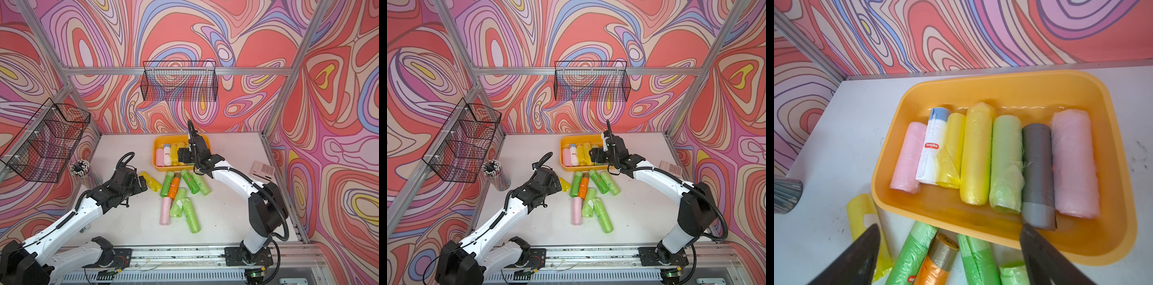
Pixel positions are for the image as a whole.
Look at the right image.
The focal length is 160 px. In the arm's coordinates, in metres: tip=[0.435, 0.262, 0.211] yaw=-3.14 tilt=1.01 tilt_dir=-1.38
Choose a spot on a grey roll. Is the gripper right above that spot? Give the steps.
Grey roll: pixel (1037, 172)
Spot straight below the gripper: (978, 237)
Gap right in the image: about 0.090 m
Gap up in the image: about 0.078 m
Image right, in the arm's axes = (cos(yaw), sin(yaw)) = (cos(-3.14), sin(-3.14)) = (-1.000, -0.002)
Image up, in the arm's axes = (-sin(yaw), cos(yaw)) = (0.002, -1.000)
Move = gap right * image right + gap up * image up = 0.090 * (-1.000, -0.002) + 0.078 * (0.002, -1.000) = (-0.090, -0.078) m
Target = tip + move = (0.435, 0.262) + (-0.090, -0.078) = (0.345, 0.184) m
Distance to move = sqrt((-0.090)^2 + (-0.078)^2) = 0.119 m
Lined up (within 0.02 m)? 0.119 >= 0.02, so no
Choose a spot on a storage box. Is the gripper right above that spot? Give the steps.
Storage box: pixel (1000, 84)
Spot straight below the gripper: (978, 237)
Gap right in the image: about 0.060 m
Gap up in the image: about 0.233 m
Image right, in the arm's axes = (cos(yaw), sin(yaw)) = (cos(-3.14), sin(-3.14)) = (-1.000, -0.002)
Image up, in the arm's axes = (-sin(yaw), cos(yaw)) = (0.002, -1.000)
Move = gap right * image right + gap up * image up = 0.060 * (-1.000, -0.002) + 0.233 * (0.002, -1.000) = (-0.060, -0.233) m
Target = tip + move = (0.435, 0.262) + (-0.060, -0.233) = (0.375, 0.029) m
Distance to move = sqrt((-0.060)^2 + (-0.233)^2) = 0.241 m
Lined up (within 0.02 m)? 0.241 >= 0.02, so no
